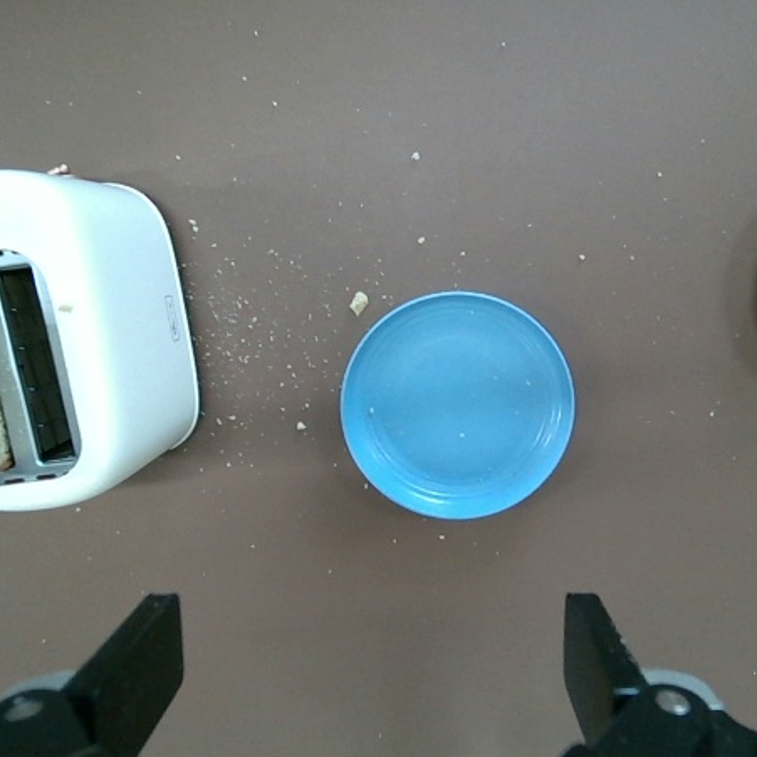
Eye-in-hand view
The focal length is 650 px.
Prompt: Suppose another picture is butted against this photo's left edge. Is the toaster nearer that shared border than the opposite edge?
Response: Yes.

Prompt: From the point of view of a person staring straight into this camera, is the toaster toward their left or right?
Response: Right.

